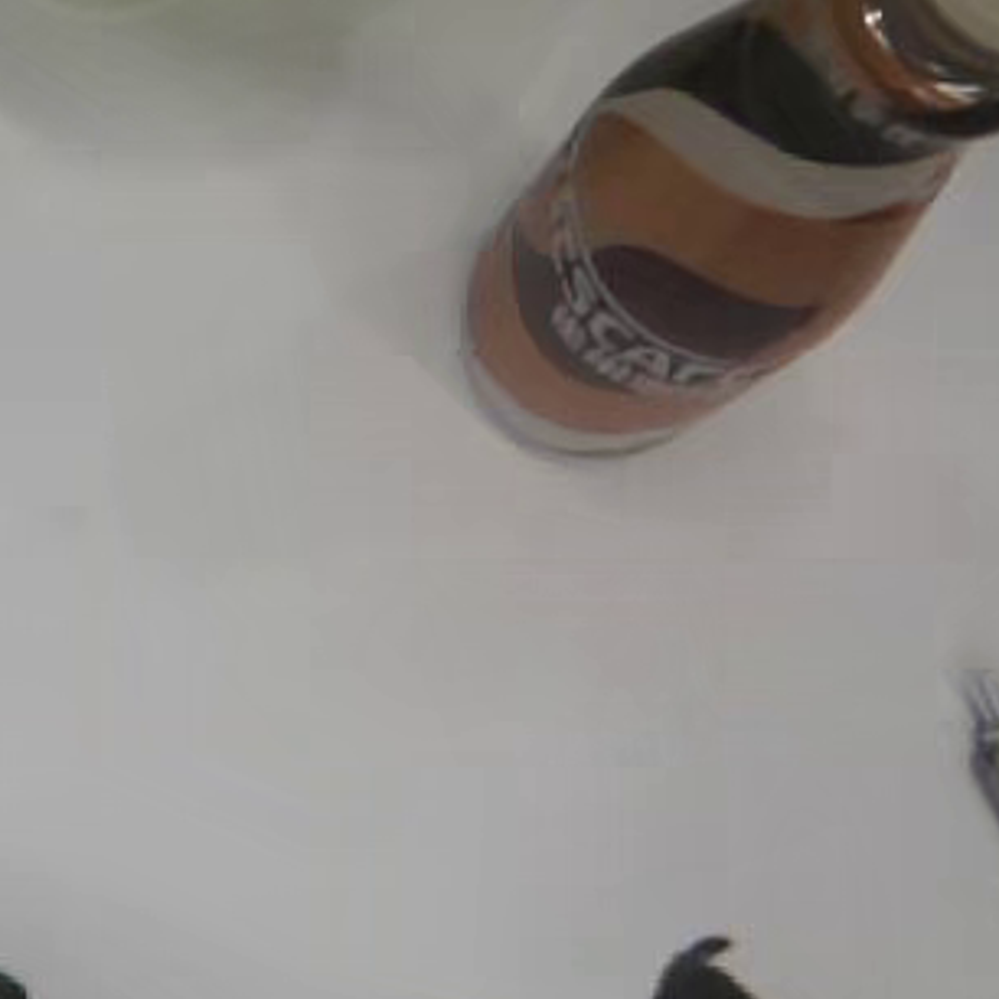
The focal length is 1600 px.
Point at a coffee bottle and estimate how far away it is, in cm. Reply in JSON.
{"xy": [736, 194], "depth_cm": 24.4}
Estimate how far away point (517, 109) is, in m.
0.352
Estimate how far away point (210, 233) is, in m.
0.334
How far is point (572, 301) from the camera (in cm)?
28.5
